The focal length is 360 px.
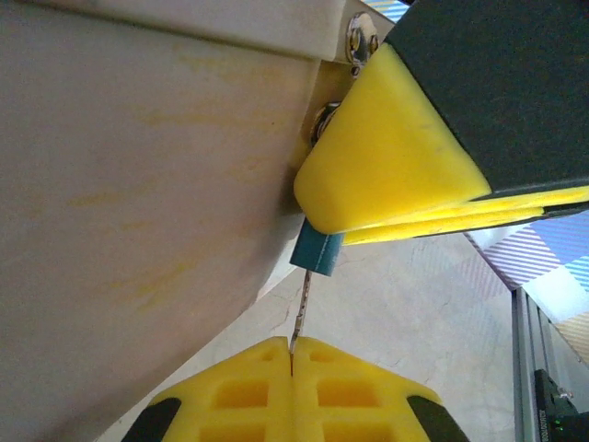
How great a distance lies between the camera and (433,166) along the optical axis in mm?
68

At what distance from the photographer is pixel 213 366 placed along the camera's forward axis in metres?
0.075

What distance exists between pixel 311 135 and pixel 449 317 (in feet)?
1.207

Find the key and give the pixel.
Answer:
[301,308]

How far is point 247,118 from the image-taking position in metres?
0.066

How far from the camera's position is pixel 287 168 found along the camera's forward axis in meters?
0.087

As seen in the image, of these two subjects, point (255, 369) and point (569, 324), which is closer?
point (255, 369)

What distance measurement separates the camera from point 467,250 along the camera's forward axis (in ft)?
1.848

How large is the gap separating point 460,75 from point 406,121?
0.042 ft

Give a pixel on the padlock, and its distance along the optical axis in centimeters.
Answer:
(355, 37), 8.6 centimeters

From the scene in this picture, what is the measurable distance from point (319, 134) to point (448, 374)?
31.5 centimetres

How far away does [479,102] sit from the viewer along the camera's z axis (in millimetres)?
67

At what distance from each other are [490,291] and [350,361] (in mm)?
532

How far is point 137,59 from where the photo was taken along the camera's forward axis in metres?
0.043

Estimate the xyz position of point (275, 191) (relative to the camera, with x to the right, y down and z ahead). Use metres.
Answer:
(-0.003, -0.008, 0.088)

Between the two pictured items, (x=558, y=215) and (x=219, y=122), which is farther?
(x=558, y=215)

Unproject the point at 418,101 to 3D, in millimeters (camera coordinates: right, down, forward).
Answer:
(25, -23, 69)

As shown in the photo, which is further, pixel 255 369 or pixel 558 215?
pixel 558 215

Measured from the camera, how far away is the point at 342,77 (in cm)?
9.1
